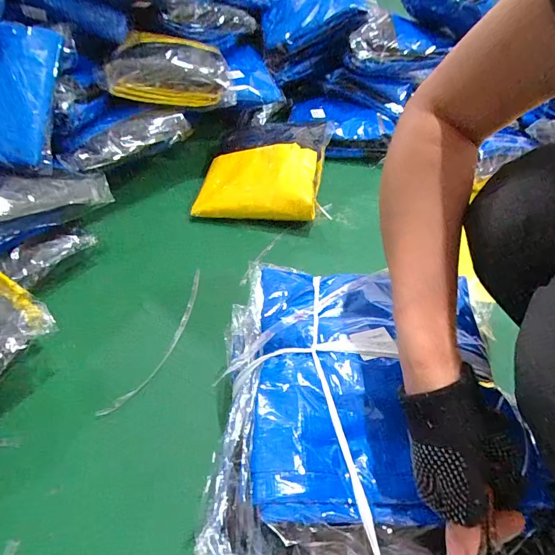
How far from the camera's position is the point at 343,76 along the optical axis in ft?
3.097

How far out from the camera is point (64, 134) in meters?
0.688

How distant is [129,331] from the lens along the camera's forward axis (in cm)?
61.9

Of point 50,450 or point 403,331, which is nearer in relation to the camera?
point 403,331

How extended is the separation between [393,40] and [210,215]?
593 mm

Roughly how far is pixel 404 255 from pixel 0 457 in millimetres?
522

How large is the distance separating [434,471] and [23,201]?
63.1cm

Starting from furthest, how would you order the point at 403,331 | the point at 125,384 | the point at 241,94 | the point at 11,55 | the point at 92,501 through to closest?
the point at 241,94 → the point at 11,55 → the point at 125,384 → the point at 92,501 → the point at 403,331

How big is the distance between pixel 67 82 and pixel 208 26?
16.10 inches

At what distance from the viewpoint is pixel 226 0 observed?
2.962ft

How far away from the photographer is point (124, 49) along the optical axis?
758 mm

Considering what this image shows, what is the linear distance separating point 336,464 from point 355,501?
0.091ft

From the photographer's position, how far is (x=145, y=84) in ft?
2.486

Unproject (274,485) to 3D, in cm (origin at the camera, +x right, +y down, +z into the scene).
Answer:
(-0.2, 15.1, 28.0)

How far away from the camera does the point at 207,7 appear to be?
34.58 inches

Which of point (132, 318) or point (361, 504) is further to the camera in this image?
point (132, 318)

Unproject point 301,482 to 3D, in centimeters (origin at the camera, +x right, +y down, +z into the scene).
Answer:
(1.7, 14.9, 28.2)

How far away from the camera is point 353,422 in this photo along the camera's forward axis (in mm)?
319

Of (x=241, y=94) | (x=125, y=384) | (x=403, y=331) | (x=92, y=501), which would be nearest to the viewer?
(x=403, y=331)

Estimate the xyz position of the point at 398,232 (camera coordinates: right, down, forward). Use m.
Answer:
(0.097, -0.036, 0.311)

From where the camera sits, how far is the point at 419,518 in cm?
28.0

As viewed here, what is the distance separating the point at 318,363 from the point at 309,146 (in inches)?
23.04

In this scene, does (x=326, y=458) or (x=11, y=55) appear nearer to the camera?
(x=326, y=458)
